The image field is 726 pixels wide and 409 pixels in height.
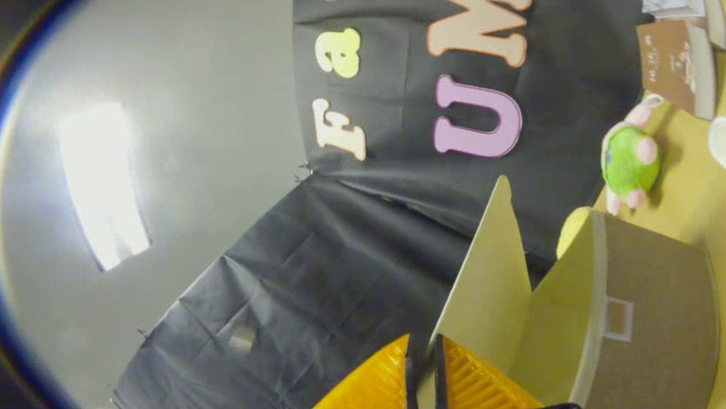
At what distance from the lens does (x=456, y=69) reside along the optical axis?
2.676ft

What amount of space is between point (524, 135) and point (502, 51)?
0.325m

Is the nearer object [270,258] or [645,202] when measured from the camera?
[645,202]

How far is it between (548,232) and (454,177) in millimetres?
436

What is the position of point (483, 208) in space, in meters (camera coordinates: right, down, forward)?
(0.466, 0.012, 1.062)

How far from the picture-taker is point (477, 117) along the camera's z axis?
881 millimetres

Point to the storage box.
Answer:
(644, 336)

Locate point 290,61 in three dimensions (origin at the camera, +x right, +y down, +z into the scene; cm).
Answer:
(-40.4, -80.6, 126.2)

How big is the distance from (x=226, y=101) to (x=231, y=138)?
216mm

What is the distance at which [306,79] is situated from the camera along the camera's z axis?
1244 millimetres

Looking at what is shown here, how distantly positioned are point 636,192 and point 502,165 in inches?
24.82

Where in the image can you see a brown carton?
(679, 66)

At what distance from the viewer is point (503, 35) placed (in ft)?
2.112

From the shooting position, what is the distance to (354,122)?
124.4 centimetres

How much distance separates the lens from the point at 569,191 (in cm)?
79.0

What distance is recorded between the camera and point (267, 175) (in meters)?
1.521

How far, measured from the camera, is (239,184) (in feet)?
4.722

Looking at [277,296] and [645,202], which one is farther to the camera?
[277,296]

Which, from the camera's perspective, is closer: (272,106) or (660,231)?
(660,231)
